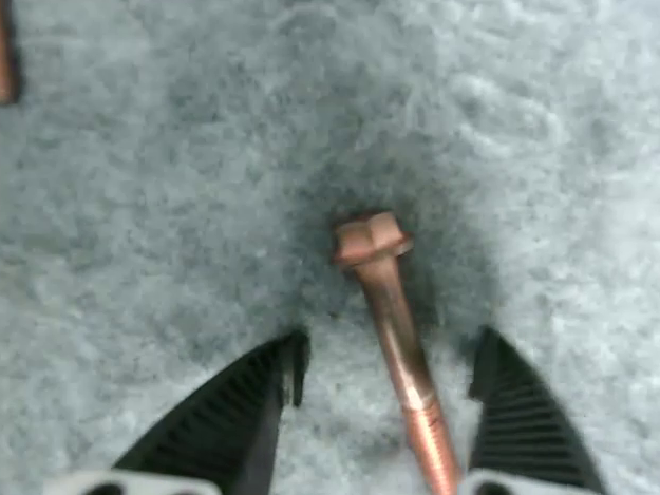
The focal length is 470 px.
The spot at column 5, row 73 to the spot at column 331, row 435, how far in centimeters?
Answer:
10.8 cm or so.
Depth of the spot at column 224, row 463 from the viewer in centimeters?
Answer:
The depth is 8.2 cm.
Estimate the distance from the camera to the spot at column 571, row 162. I need it in centimeters.
Answer:
Maybe 11.3 cm.
how far away is the spot at column 224, row 463 from the spot at column 571, row 162
I need it in centimeters.
Answer:
roughly 10.0 cm
Say whether the spot at column 625, row 235 is located less than 7 cm from the camera that shot this. Return a boolean.
Answer:
false
Estimate the true distance between the spot at column 566, row 400 and the spot at column 605, row 354. I need it in centimeters.
Answer:
Roughly 1.5 cm in a straight line.
From the camera's point of view, which is nearer: the spot at column 5, row 73 or the spot at column 566, row 400?
Answer:
the spot at column 5, row 73
Please report the distance between the lens and the spot at column 331, row 435. I need it in centimeters.
Answer:
Close to 11.7 cm.
